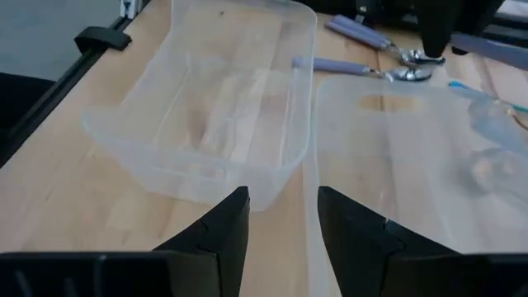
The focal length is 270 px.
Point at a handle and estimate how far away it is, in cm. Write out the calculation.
Pixel: (358, 35)
Edge pixels: (327, 23), (385, 46)
Size in the image = √((385 − 327)² + (46 − 23)²) = 62 px
Real size ≈ 9.2 cm
Depth = focal length × real size ÷ size in the image = 270 × 9.2 ÷ 62 = 40.1 cm
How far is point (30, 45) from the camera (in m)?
1.482
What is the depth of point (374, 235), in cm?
6.7
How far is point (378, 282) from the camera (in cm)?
6.4
